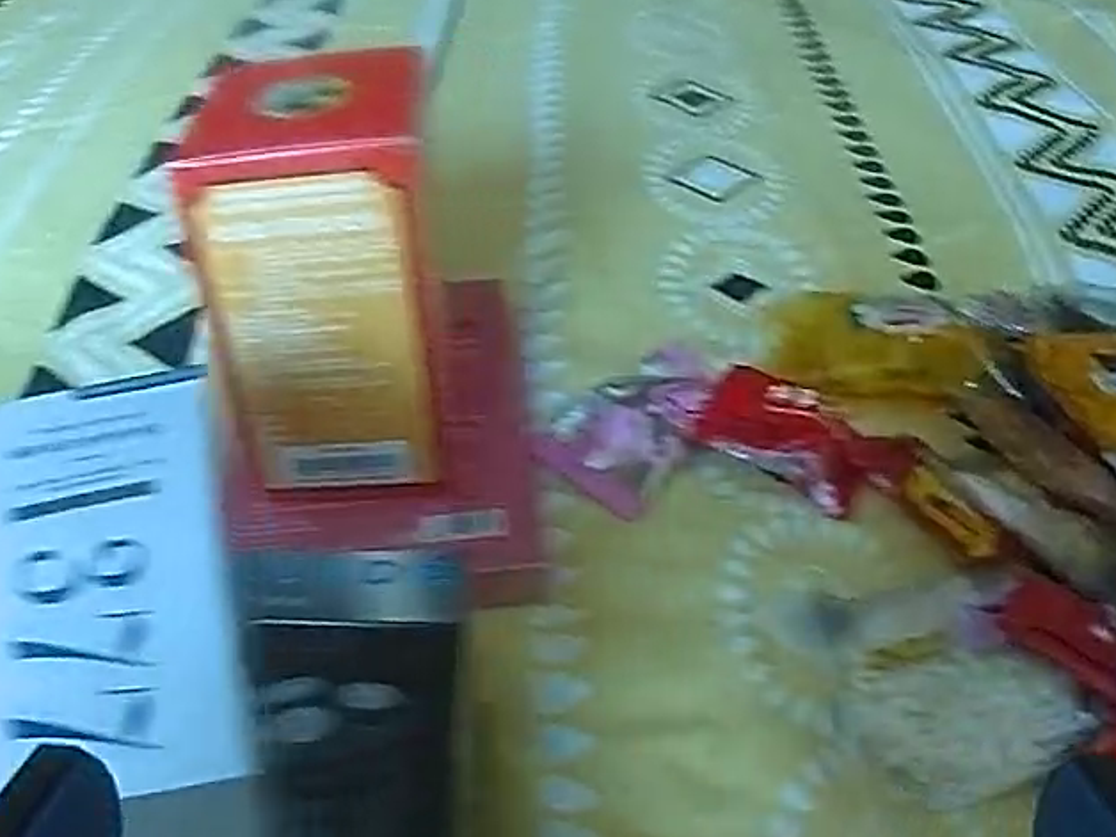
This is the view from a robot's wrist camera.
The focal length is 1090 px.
(1) To look directly at the white box seen at (91, 619), should a person facing the camera head-on turn right or left?
Solution: right
(2) Suppose the orange box seen at (322, 281) gets flicked horizontally so it crosses the whole picture before leaving. Does it go right or left?
Solution: right
(3) If the image were flipped top to bottom before planning, on which side, left or right, would the white box seen at (91, 619) appear?
Solution: left
